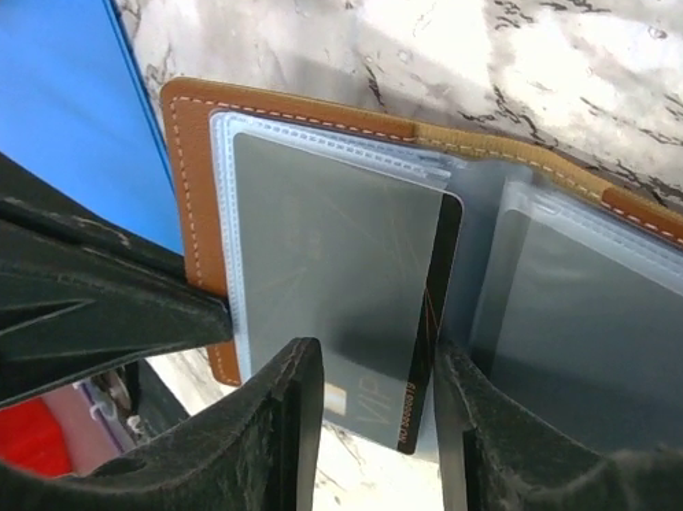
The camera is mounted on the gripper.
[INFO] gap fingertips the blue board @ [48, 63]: 25.3 cm
